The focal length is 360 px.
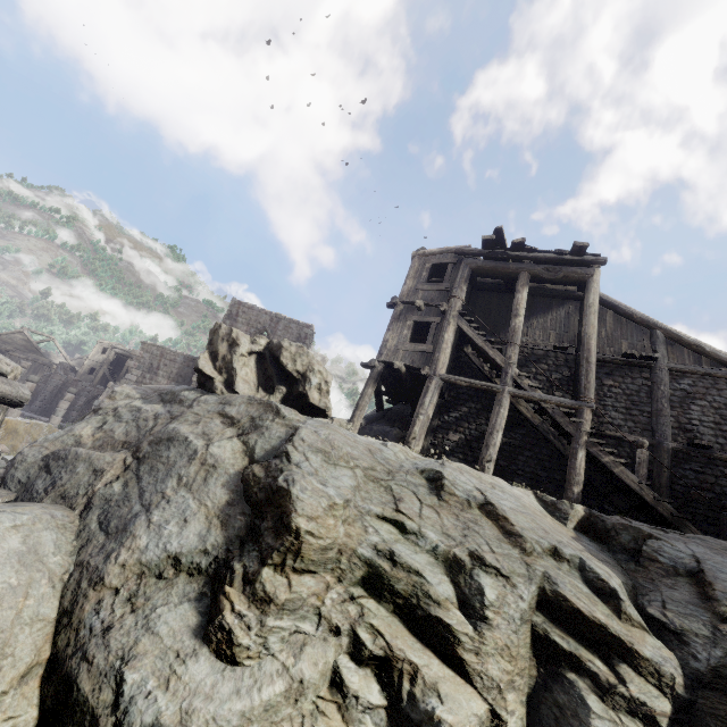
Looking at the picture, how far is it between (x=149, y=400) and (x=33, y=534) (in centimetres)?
504

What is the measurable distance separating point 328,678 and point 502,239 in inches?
544

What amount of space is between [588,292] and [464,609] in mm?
11266

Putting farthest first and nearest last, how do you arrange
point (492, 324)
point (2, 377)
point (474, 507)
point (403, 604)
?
point (492, 324), point (2, 377), point (474, 507), point (403, 604)

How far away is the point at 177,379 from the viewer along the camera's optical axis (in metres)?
24.7

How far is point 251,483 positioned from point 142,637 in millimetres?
2447

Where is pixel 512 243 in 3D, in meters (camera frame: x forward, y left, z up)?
(13.26, -5.45, 4.37)

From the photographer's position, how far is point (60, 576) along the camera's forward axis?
19.5 feet

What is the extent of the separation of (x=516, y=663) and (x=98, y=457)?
29.8ft

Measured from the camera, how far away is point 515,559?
20.0 feet

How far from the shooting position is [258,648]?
189 inches

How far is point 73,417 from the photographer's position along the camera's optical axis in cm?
3509

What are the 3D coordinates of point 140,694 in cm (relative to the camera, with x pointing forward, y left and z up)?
(432, 266, -394)

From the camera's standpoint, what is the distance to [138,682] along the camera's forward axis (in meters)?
4.44

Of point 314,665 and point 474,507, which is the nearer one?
point 314,665

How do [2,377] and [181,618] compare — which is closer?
[181,618]

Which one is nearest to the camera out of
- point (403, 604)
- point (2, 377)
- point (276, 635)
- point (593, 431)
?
point (276, 635)

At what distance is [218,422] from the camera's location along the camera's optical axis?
27.4 ft

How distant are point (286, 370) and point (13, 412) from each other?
1917 cm

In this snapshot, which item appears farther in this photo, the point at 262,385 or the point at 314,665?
the point at 262,385

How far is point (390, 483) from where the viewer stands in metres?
7.28

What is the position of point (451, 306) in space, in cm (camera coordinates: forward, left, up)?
(1380, -334, 218)

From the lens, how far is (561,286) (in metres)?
15.2
